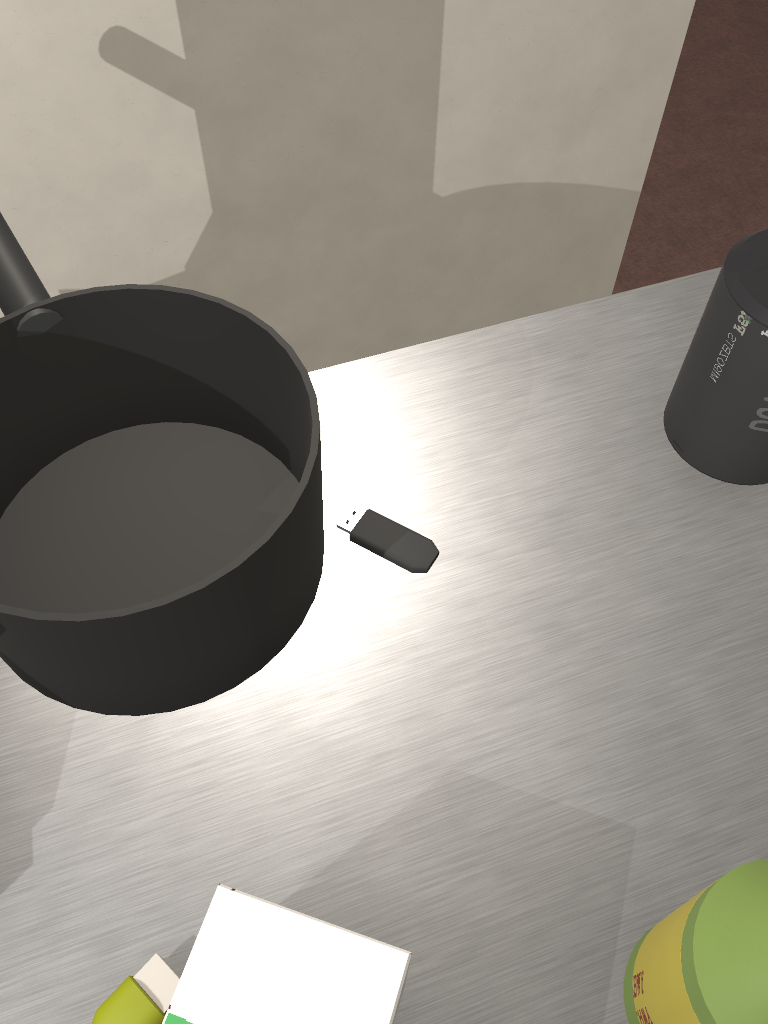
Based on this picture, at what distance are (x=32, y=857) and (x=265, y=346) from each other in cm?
23.3

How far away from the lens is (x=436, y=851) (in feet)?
1.21

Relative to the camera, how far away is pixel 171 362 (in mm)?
451

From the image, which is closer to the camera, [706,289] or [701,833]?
[701,833]

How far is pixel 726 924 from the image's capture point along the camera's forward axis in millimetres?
264

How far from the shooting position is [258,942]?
27.8 cm

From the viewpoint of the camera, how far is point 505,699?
406mm

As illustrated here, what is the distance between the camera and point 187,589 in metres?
0.33

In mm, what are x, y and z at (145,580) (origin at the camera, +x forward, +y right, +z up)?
(434, -113, -32)

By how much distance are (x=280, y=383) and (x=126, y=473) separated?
0.346ft

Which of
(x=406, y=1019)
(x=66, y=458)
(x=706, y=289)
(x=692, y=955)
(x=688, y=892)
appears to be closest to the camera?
(x=692, y=955)

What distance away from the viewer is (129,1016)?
1.058ft

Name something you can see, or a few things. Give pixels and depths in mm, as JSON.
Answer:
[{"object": "plug", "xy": [389, 539], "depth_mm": 444}]

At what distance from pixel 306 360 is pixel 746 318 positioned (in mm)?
663

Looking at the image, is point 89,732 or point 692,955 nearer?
point 692,955

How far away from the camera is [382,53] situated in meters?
0.75

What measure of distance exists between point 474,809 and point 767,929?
14.4 centimetres

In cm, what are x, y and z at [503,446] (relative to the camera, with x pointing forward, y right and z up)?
(48.5, 6.3, 3.5)
